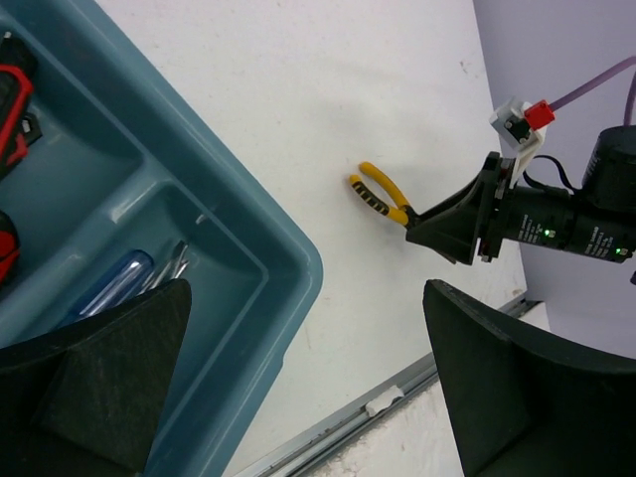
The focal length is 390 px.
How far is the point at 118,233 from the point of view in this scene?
0.24 meters

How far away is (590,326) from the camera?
2.443 ft

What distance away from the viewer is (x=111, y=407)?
0.311 ft

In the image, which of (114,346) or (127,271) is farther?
(127,271)

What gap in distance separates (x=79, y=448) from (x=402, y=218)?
0.40m

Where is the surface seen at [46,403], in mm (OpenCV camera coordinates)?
(-52, 30, 72)

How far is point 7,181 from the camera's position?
0.24 m

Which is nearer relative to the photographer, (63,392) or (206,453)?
(63,392)

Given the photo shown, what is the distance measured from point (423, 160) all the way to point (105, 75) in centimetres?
45.1

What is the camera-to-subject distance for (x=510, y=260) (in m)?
0.74

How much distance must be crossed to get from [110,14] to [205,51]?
7.8cm

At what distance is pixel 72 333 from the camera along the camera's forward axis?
90 mm

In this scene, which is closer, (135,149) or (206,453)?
(206,453)

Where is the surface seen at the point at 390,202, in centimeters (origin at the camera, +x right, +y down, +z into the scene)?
(9.0, -5.4, 50.3)

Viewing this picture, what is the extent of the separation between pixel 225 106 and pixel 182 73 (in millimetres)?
45

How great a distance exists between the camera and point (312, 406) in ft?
1.26

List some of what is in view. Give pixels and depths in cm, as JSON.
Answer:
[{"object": "pliers", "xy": [395, 213], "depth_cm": 45.1}, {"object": "blue screwdriver", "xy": [110, 288], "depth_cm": 25.6}]

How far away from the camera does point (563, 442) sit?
66 mm
